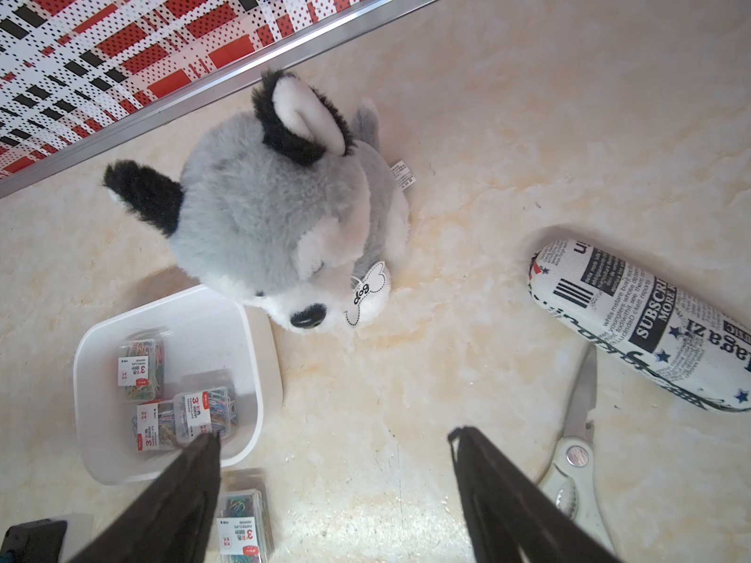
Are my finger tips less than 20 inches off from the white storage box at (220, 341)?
Yep

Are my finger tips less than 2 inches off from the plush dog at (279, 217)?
Nope

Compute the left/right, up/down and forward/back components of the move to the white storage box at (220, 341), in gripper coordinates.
Left 5.6 inches / down 5.9 inches / forward 9.8 inches

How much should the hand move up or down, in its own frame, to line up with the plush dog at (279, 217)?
Up 1.9 inches

